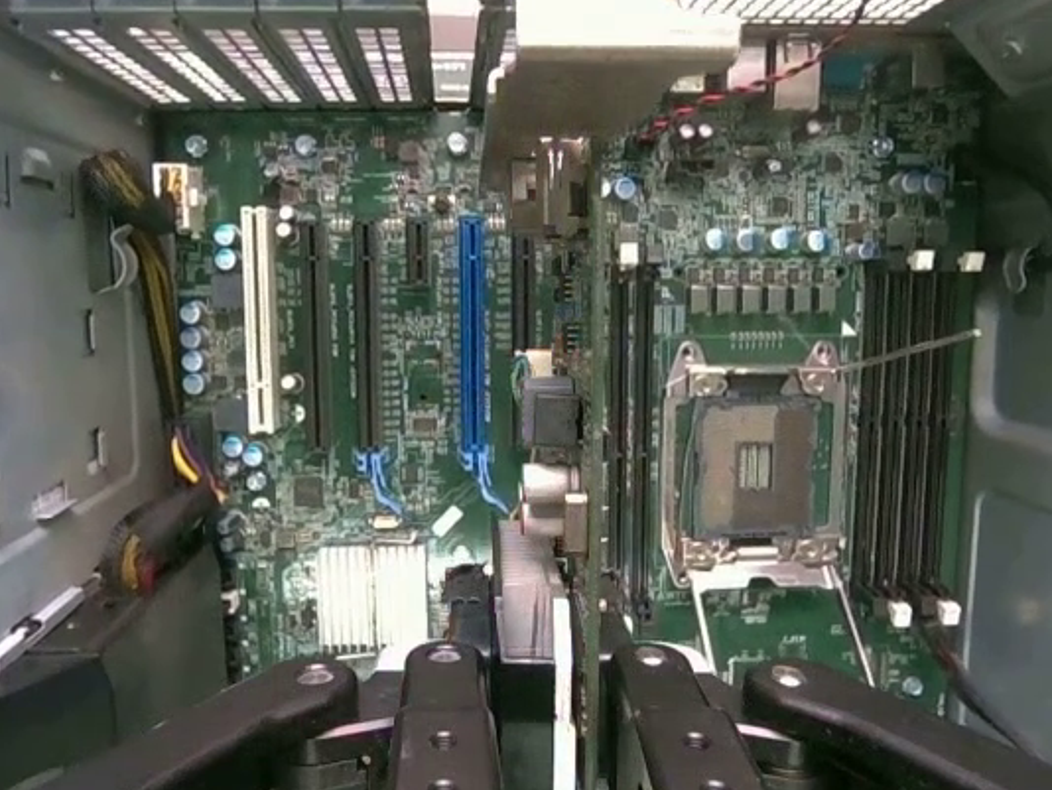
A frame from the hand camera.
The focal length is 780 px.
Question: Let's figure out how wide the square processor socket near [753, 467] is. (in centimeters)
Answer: 5.2 cm

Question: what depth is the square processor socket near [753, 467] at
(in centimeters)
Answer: 31.8 cm

